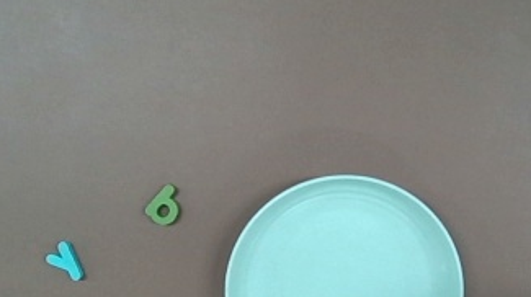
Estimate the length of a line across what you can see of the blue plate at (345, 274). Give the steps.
Real size ≈ 19.8 cm
Edges: (226, 292), (463, 292)
Apparent size = 463 - 226 = 237 px
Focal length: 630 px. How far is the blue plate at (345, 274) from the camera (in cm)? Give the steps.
Depth = focal length · real size / apparent size = 630 · 19.8 / 237 = 52.6 cm
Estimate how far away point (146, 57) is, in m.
0.521
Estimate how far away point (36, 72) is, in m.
0.522
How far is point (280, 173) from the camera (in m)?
0.537
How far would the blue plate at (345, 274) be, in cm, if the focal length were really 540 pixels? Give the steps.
Depth = focal length · real size / apparent size = 540 · 19.8 / 237 = 45.1 cm
